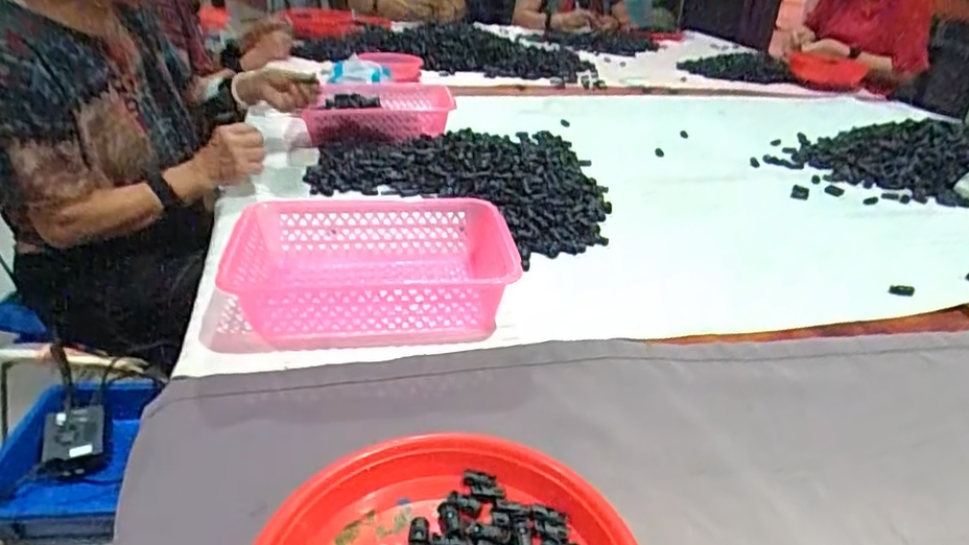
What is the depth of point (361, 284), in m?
0.707
